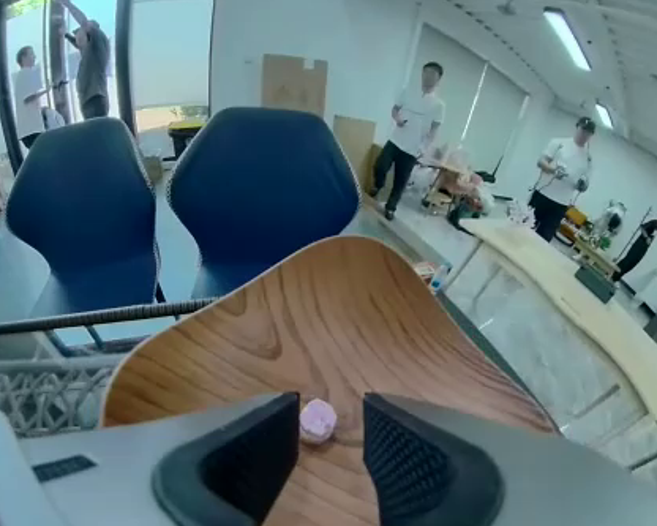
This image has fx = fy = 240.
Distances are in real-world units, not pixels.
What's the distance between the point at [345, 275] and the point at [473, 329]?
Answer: 49.6 inches
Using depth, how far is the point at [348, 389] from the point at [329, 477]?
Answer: 2.6 inches
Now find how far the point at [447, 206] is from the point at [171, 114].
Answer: 147.1 inches
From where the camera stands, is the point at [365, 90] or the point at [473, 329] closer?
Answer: the point at [473, 329]
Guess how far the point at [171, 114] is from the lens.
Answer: 88.0 inches
